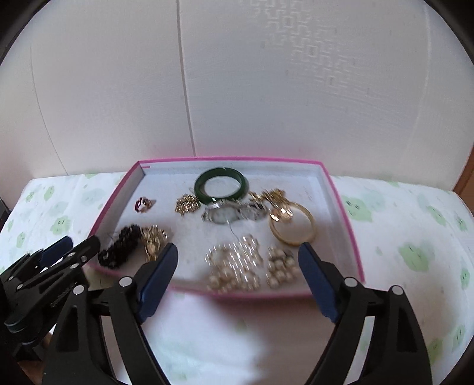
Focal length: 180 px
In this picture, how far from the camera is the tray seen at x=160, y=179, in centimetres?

27.4

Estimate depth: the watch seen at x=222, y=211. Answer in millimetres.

200

